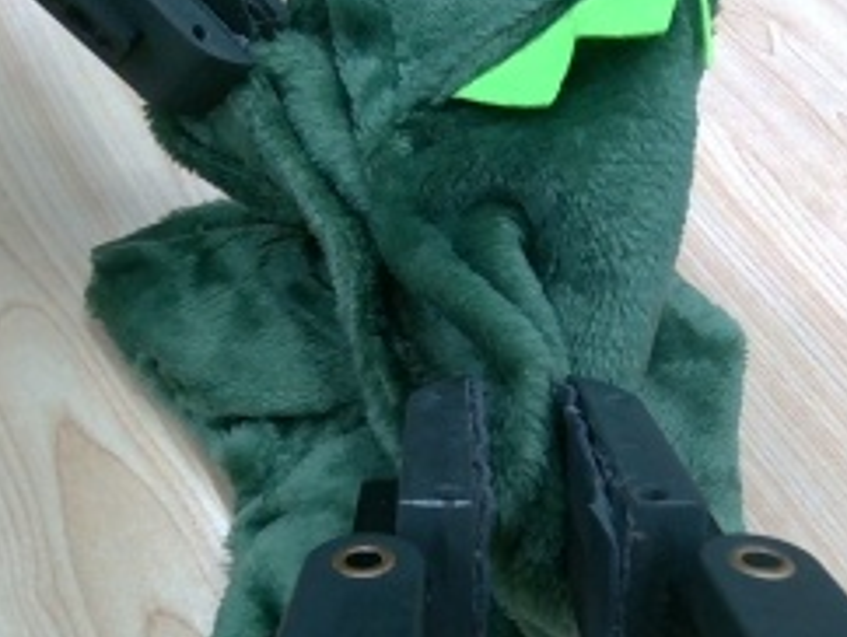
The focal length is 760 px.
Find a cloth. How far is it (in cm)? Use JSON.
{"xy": [435, 243], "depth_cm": 11.7}
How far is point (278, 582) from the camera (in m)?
0.12
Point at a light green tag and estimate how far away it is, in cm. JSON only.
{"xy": [628, 12], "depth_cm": 10.5}
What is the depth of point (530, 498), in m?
0.10
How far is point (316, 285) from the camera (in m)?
0.18
